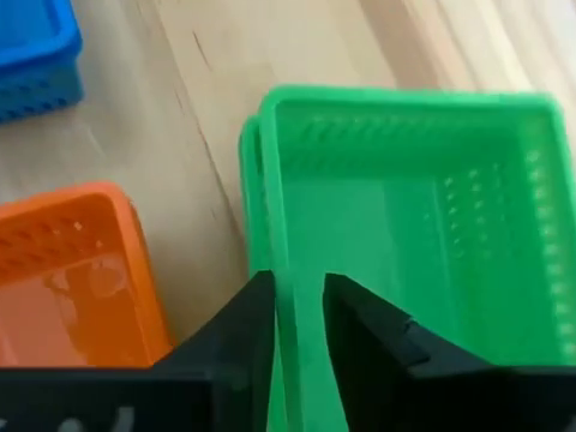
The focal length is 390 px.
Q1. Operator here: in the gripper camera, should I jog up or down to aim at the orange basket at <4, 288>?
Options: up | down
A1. down

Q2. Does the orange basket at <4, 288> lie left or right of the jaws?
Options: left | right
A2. left

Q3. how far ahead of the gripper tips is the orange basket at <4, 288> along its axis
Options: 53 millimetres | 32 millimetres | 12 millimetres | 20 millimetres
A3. 53 millimetres

